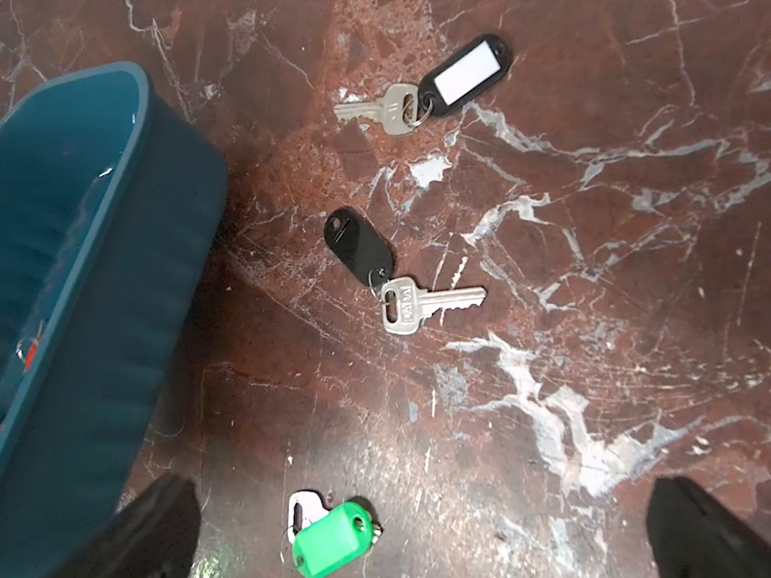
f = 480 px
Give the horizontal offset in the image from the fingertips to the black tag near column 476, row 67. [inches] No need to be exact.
right by 1

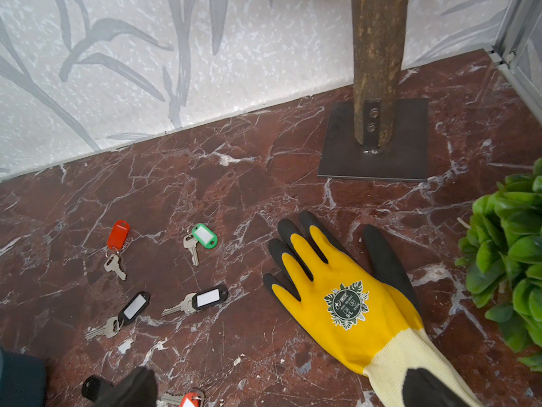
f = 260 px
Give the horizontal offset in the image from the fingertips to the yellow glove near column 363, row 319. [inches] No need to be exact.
right by 3

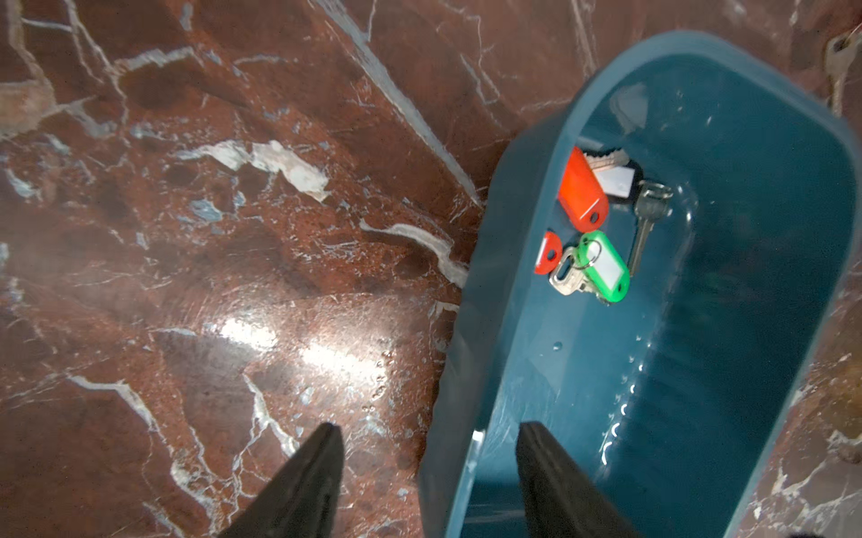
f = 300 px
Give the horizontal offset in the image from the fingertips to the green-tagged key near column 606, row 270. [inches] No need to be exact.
right by 4

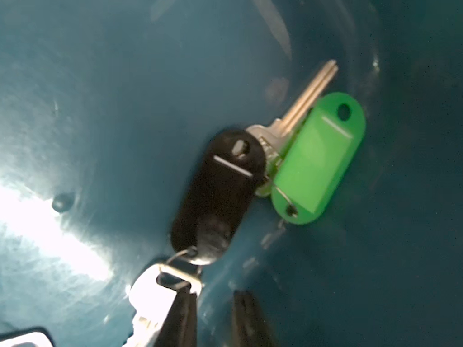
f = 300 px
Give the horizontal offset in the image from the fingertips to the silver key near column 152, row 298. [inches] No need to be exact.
left by 1

